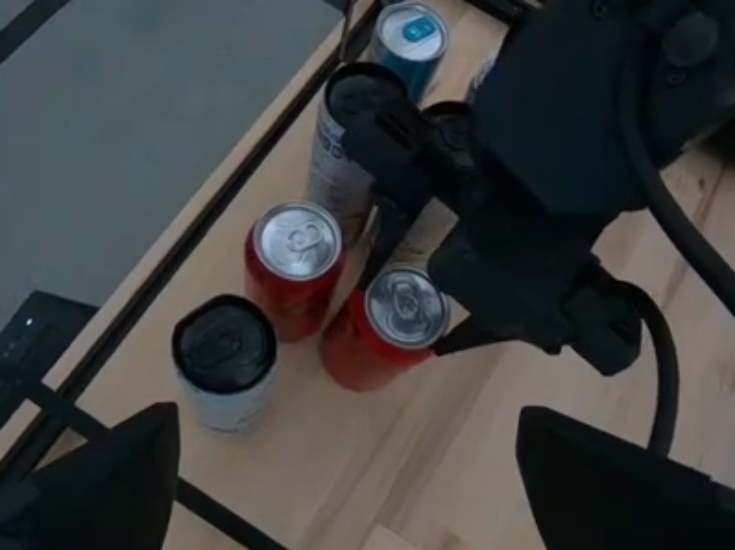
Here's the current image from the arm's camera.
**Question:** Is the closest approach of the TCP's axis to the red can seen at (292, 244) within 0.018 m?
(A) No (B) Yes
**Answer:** (A)

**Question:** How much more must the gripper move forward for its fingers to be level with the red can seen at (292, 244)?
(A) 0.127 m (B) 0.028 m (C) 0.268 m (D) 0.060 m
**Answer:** (C)

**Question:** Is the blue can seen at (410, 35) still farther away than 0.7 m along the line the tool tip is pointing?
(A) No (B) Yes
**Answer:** (A)

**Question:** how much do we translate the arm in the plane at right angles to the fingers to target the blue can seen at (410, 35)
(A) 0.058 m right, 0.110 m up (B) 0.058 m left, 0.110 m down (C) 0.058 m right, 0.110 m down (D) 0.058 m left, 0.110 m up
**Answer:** (A)

